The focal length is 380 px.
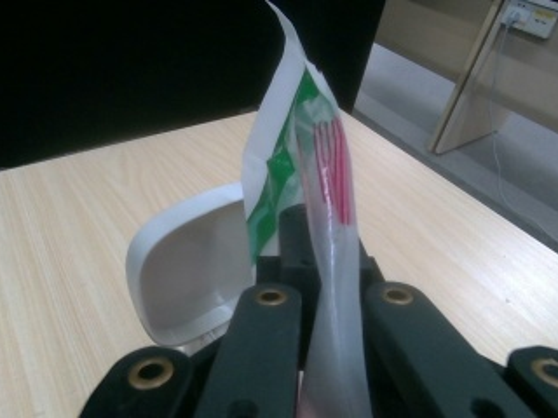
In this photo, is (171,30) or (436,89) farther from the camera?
(436,89)

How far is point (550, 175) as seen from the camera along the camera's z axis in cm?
176.7

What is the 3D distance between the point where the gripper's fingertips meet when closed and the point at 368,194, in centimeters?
35.8

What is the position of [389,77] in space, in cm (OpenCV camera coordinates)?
(67.4, -80.3, 231.2)

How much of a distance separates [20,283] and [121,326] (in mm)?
99

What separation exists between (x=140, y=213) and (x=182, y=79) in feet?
1.234

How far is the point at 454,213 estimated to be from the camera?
0.448 meters

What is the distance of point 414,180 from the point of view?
48.8 cm

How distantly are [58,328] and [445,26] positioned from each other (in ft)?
5.600

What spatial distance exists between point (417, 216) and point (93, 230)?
1.133 feet

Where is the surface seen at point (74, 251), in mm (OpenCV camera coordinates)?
(-186, 39, 341)

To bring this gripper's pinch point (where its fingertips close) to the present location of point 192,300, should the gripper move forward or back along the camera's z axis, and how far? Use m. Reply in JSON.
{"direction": "forward", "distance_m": 0.061}

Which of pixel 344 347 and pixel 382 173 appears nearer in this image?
pixel 344 347

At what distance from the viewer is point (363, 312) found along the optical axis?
0.239 feet

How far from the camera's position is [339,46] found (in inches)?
47.20

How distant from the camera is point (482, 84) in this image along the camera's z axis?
151.9 cm

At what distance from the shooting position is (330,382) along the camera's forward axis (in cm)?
7.0

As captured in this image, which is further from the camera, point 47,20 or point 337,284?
point 47,20

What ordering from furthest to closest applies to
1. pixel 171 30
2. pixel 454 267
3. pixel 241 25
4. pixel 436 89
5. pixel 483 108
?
pixel 436 89 > pixel 483 108 > pixel 241 25 > pixel 171 30 > pixel 454 267

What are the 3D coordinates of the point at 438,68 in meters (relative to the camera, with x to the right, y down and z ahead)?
(0.680, -0.599, 1.617)

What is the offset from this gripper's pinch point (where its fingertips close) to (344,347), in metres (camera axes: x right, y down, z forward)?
(0.005, 0.019, -0.042)

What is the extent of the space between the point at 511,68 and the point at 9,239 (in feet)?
5.391

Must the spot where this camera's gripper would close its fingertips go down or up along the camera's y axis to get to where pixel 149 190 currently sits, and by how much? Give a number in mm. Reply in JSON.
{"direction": "up", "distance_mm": 27}

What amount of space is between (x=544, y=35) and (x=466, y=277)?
4.346 ft

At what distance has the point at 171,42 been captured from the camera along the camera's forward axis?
625 millimetres

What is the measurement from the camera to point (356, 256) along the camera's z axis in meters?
0.081

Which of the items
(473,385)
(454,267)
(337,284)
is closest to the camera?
(473,385)
